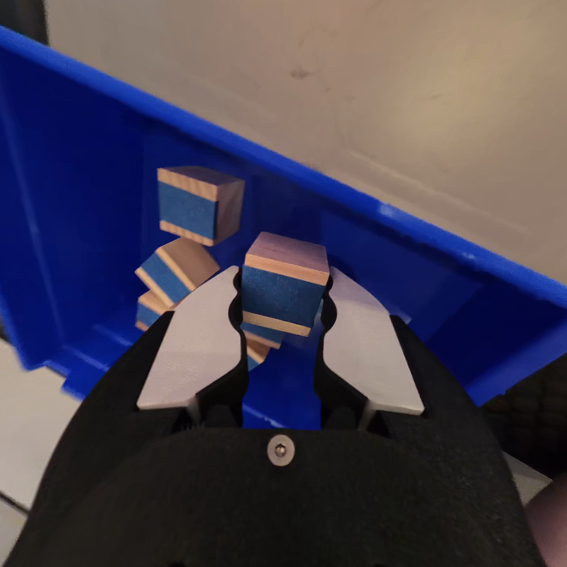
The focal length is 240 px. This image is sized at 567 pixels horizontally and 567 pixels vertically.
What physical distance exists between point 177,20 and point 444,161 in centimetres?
17.5

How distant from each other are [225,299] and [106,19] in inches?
7.81

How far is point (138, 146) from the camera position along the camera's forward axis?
17.5cm

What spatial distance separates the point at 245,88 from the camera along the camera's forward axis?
0.145 meters

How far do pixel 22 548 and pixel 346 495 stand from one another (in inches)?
2.20

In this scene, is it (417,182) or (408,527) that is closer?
(408,527)

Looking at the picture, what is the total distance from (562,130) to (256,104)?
160 mm

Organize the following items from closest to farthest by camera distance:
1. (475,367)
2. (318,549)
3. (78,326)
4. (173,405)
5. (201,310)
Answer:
(318,549), (173,405), (201,310), (475,367), (78,326)

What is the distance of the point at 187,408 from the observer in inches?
2.40

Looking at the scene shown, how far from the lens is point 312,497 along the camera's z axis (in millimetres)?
43

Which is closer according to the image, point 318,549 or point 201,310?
point 318,549

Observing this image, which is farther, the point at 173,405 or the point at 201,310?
the point at 201,310

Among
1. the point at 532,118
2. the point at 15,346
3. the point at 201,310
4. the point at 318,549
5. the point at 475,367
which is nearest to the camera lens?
the point at 318,549

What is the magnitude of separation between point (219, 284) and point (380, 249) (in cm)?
11.5

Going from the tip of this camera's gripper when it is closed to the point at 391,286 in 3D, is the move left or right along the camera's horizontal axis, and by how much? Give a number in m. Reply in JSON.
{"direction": "right", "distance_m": 0.081}

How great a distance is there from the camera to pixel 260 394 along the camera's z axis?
227mm

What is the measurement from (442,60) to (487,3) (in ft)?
0.073

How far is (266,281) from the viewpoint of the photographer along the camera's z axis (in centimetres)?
11.1

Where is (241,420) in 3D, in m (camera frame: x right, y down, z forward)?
(-0.036, 0.117, 0.204)

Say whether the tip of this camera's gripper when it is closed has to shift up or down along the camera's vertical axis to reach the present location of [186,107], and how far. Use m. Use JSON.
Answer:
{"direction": "up", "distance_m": 0.110}

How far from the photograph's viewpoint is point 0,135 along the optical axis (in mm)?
111

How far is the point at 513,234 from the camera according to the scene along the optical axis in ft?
0.464

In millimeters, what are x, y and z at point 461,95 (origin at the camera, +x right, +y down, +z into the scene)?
(90, -95, 121)

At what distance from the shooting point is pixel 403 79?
0.406 feet

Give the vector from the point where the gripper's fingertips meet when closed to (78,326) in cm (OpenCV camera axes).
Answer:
(-17.5, 4.5, 6.1)

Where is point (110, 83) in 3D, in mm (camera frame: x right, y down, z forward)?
(-48, -56, 66)

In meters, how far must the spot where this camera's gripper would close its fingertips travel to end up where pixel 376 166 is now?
0.086
